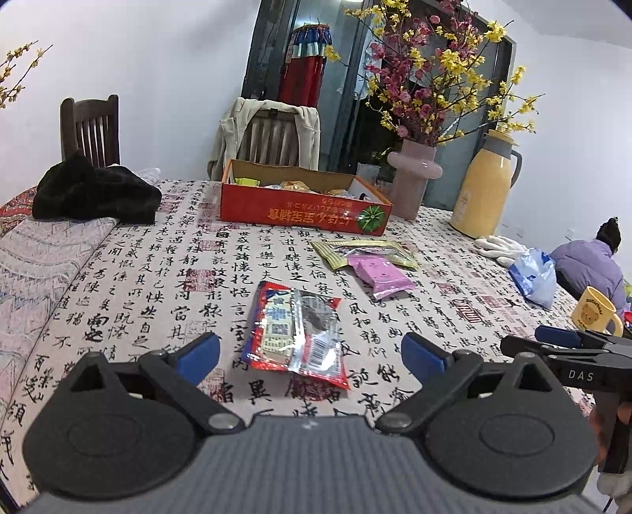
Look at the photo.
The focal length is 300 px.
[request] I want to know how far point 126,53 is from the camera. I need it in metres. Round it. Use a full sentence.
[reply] The range from the camera to point 126,53 is 0.95 metres.
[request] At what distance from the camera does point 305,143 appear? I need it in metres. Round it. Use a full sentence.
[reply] The distance between the lens and point 305,143 is 1.35 metres.
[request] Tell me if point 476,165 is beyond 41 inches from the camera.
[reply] No.
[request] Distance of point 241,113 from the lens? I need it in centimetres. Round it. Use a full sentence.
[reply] The distance from the camera to point 241,113 is 123 centimetres.
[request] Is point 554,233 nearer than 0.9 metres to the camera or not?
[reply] No.
